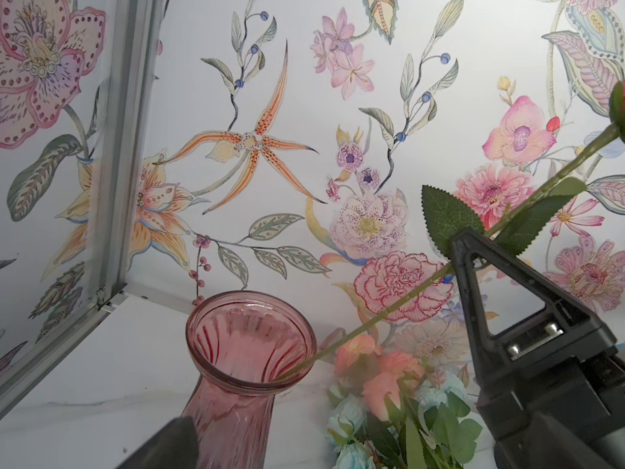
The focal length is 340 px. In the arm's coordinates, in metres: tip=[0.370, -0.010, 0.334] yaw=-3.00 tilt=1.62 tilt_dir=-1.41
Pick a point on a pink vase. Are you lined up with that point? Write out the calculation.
Pink vase: at (231, 438)
Going straight down, the gripper lands: below the picture
Error right in the picture ~ -0.034 m
Error up in the picture ~ 0.124 m
Picture right, in the arm's axes = (cos(yaw), sin(yaw)) = (cos(-3.00), sin(-3.00)) = (-0.990, -0.141)
Picture up, in the arm's axes = (-sin(yaw), cos(yaw)) = (0.141, -0.990)
Move = error right * picture right + error up * picture up = -0.034 * (-0.990, -0.141) + 0.124 * (0.141, -0.990) = (0.051, -0.118) m
New position = tip + move = (0.370, -0.010) + (0.051, -0.118) = (0.421, -0.128) m
Length of the move = sqrt(0.051**2 + (-0.118)**2) = 0.129 m
Lined up (within 0.02 m)? 0.129 >= 0.02, so no
